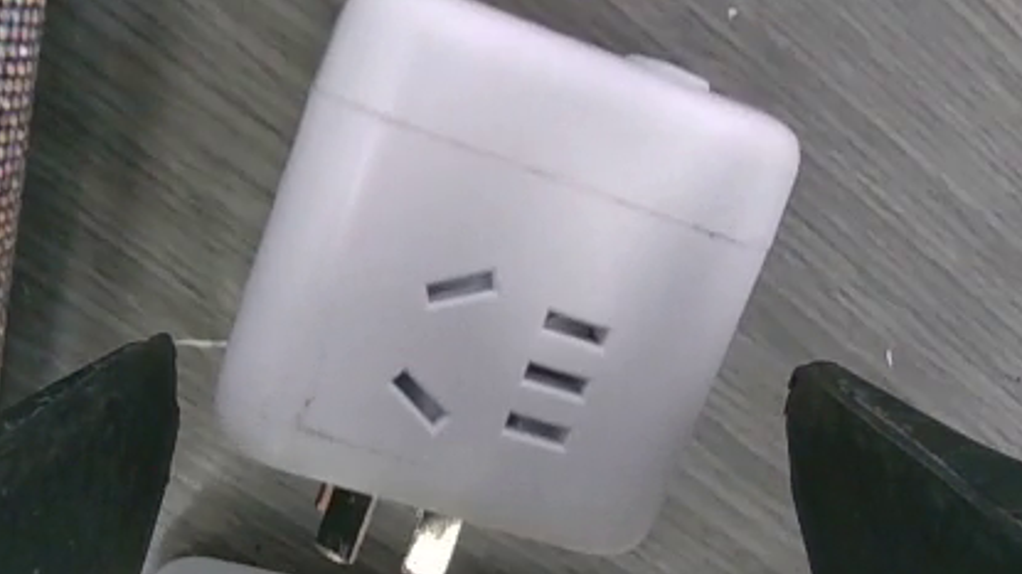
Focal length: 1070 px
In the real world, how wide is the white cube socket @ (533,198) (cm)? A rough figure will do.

5

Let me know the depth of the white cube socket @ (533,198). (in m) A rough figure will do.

0.12

